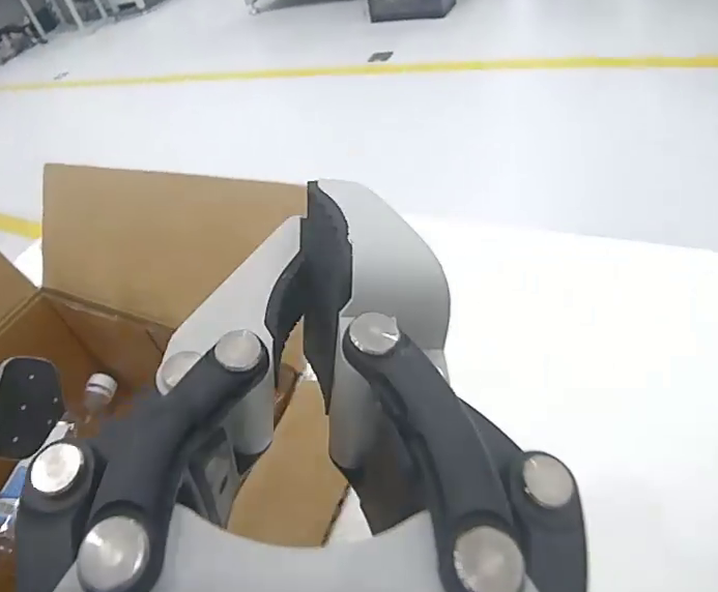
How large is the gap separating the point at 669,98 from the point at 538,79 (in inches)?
19.29

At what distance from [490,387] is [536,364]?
1.89 inches

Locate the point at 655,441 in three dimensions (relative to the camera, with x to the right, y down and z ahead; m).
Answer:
(0.229, 0.114, 0.415)

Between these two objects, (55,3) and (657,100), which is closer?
(657,100)

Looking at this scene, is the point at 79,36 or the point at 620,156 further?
the point at 79,36

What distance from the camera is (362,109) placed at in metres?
2.10

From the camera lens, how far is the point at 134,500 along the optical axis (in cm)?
6.2

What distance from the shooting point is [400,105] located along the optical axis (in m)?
2.07

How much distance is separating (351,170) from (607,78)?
3.599 ft

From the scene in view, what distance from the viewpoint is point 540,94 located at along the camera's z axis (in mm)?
1919

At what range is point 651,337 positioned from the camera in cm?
47.2

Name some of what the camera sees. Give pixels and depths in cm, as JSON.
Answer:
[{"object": "bottle cap", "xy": [102, 384], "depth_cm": 49.9}]

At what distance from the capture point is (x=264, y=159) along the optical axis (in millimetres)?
1959

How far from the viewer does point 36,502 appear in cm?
6.6

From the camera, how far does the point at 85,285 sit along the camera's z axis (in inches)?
16.55

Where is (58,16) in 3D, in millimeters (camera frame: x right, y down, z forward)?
(-2782, -2541, 3958)

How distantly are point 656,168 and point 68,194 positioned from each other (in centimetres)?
164.1

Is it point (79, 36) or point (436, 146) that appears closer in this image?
point (436, 146)
